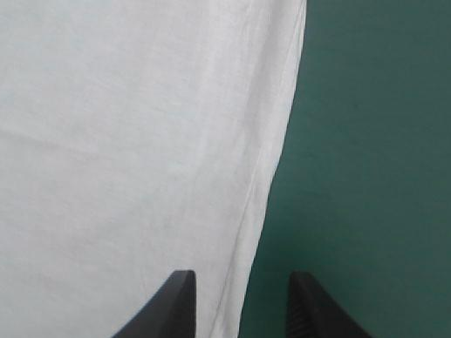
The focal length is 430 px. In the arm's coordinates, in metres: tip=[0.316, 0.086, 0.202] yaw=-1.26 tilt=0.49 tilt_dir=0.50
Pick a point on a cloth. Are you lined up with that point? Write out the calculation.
Cloth: pixel (121, 122)
Going straight down, the gripper lands at: (258, 272)
Offset right in the picture ~ -0.081 m
Offset up in the picture ~ 0.085 m
Picture right, in the arm's axes = (cos(yaw), sin(yaw)) = (cos(-1.26), sin(-1.26)) = (0.306, -0.952)
Picture up, in the arm's axes = (-sin(yaw), cos(yaw)) = (0.952, 0.306)
Move = offset right * picture right + offset up * picture up = -0.081 * (0.306, -0.952) + 0.085 * (0.952, 0.306) = (0.056, 0.103) m
Goal = tip + move = (0.316, 0.086) + (0.056, 0.103) = (0.372, 0.189) m
Length of the move = sqrt(0.056**2 + 0.103**2) = 0.117 m
Lined up (within 0.02 m)? 0.117 >= 0.02, so no
